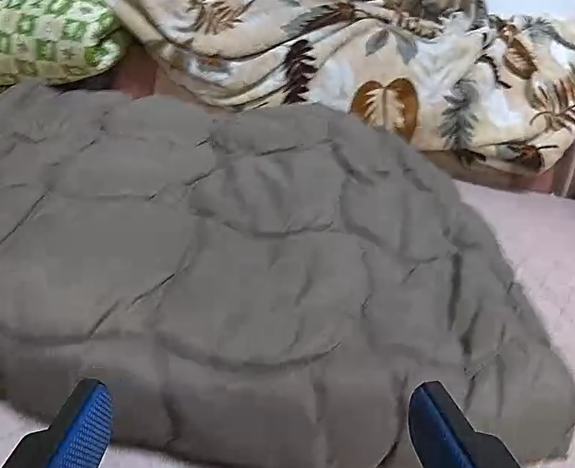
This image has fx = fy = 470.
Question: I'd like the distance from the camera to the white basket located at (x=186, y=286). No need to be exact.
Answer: I can't spot any white basket.

Question: Now determine: point (x=0, y=229) or the blanket located at (x=345, y=51), which is farther from the camera?
Answer: the blanket located at (x=345, y=51)

Question: Tell me if point (x=84, y=25) is farther away than point (x=551, y=198). (Y/N)
Answer: N

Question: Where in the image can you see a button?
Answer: I don't see any button in this image.

